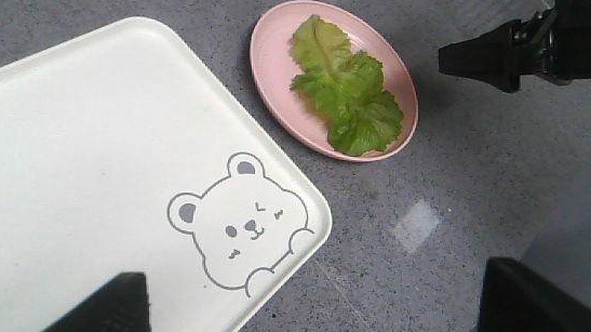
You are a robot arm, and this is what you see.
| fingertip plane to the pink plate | 44.1 centimeters |
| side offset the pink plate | 3.2 centimeters left |
